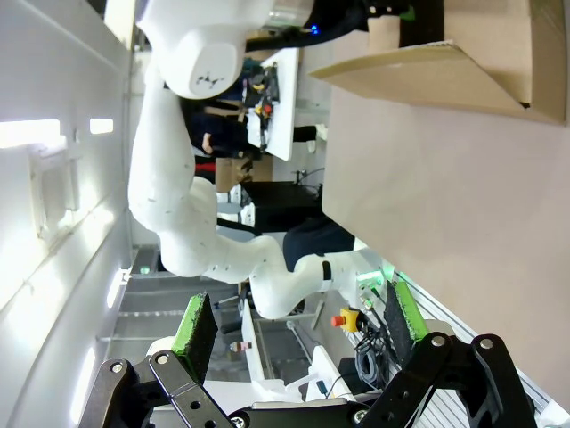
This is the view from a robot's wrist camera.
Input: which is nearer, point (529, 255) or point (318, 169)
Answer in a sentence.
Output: Looking at point (529, 255) and point (318, 169), the camera sits closer to point (529, 255).
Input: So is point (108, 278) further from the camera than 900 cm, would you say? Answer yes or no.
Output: no
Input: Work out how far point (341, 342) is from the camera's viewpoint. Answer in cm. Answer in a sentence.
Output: Point (341, 342) is at a depth of 300 cm.
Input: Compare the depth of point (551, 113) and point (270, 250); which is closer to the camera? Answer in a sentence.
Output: Of point (551, 113) and point (270, 250), the lower depth value goes to point (551, 113).
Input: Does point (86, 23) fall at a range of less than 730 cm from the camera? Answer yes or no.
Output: yes
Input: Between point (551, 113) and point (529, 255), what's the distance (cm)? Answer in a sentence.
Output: The straight-line distance between point (551, 113) and point (529, 255) is 19 cm.
